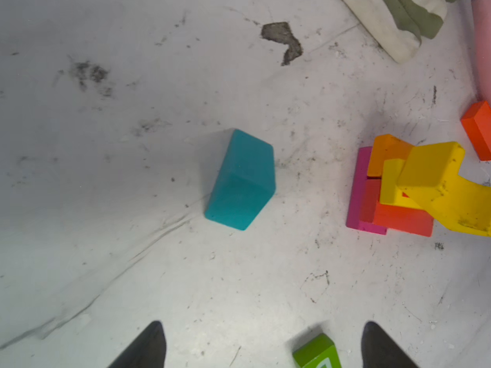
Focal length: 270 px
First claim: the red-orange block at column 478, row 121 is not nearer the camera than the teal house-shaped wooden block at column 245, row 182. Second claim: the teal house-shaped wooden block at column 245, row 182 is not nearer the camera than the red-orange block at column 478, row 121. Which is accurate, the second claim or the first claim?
The first claim.
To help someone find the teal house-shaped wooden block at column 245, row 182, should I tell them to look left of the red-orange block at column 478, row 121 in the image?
Yes.
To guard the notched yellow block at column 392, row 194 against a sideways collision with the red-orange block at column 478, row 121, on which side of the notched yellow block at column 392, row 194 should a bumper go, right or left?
Right.
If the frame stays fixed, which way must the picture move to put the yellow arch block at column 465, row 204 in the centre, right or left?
Left.
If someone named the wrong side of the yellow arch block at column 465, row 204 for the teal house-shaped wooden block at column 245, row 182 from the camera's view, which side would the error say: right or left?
Right.
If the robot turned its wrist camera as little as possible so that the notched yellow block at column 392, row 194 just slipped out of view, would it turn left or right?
Left.
